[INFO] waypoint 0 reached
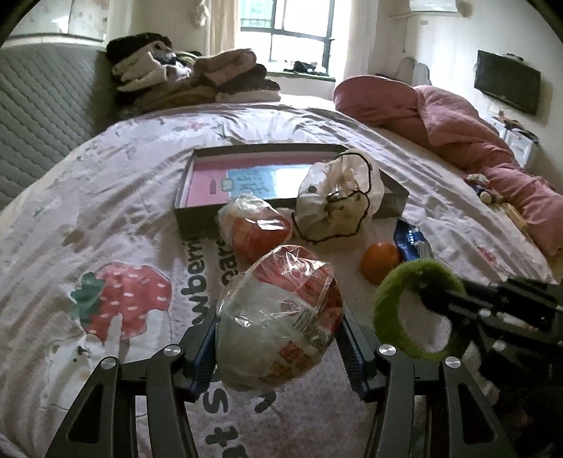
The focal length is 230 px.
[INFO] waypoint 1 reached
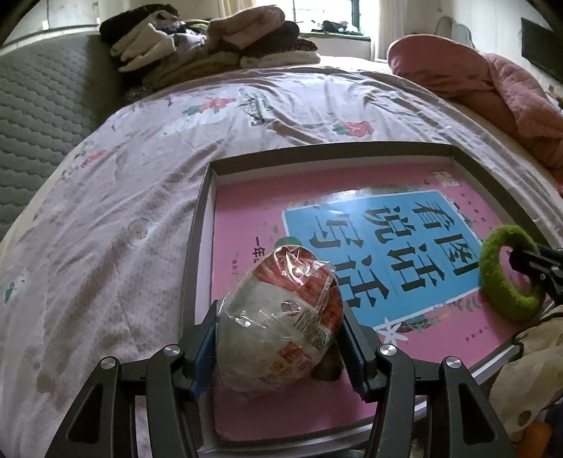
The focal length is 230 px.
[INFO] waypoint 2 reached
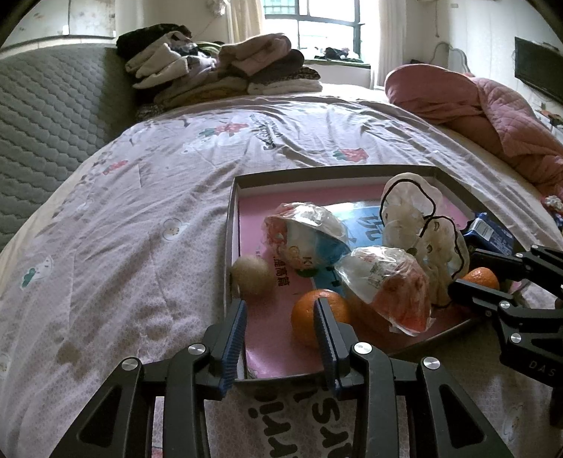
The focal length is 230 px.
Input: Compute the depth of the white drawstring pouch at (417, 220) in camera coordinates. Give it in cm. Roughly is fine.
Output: 16
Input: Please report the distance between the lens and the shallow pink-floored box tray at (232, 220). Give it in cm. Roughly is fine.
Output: 22
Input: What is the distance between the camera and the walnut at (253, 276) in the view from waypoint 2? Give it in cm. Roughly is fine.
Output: 16
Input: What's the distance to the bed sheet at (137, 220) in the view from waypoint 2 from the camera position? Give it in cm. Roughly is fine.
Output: 25
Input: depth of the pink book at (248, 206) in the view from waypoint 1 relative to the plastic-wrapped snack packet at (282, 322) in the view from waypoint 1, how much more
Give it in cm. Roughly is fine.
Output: 12
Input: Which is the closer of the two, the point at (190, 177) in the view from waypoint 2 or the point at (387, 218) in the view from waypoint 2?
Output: point at (387, 218) in the view from waypoint 2
